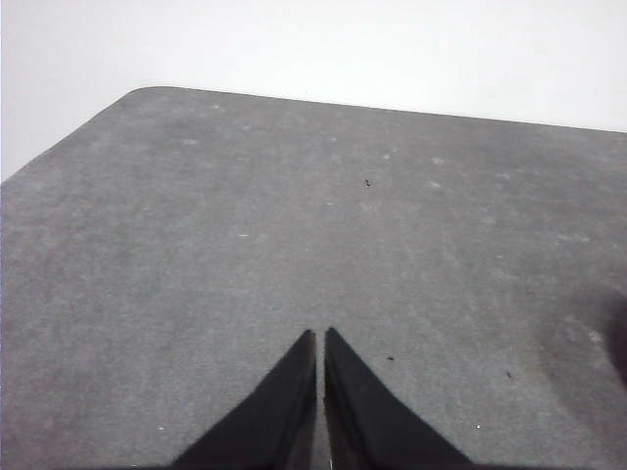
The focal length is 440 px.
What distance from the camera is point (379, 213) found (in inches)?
16.90

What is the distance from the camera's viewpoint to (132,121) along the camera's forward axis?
1.878 ft

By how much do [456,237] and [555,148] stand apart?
335 millimetres

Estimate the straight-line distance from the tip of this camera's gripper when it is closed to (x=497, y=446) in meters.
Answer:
0.17

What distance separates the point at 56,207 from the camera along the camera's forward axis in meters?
0.39

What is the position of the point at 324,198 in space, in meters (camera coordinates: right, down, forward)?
(0.004, -0.037, 0.446)

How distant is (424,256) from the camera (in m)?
0.38

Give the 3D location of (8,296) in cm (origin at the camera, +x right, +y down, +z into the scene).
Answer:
(-20.6, 4.0, 29.4)

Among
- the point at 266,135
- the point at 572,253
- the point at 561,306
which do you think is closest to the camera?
the point at 561,306

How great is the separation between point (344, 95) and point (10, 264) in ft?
1.74

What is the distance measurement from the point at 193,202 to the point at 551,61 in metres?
0.59

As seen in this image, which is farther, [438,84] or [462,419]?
[438,84]

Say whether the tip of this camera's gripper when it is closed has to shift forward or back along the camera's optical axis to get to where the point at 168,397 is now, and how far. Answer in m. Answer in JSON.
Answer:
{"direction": "forward", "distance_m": 0.119}

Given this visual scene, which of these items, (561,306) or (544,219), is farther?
(544,219)

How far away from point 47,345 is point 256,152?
12.68 inches

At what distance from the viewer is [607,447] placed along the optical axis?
0.24 metres

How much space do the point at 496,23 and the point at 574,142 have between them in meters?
0.21

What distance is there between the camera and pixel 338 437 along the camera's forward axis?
0.324 ft

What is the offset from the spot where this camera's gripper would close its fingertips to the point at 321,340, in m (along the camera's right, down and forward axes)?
(0.000, 0.038, 0.163)

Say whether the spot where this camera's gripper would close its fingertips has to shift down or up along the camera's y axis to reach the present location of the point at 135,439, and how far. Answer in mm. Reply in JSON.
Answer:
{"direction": "down", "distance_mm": 71}

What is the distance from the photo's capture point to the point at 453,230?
41.7 centimetres

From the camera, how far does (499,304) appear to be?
33.2cm

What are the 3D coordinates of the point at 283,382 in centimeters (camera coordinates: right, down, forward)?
(-0.8, 3.0, 9.2)

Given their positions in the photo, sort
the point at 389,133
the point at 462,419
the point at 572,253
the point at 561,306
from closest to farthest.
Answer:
1. the point at 462,419
2. the point at 561,306
3. the point at 572,253
4. the point at 389,133

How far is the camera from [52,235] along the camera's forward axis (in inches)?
13.91

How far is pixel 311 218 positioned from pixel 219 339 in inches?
6.44

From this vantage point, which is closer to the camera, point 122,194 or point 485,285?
point 485,285
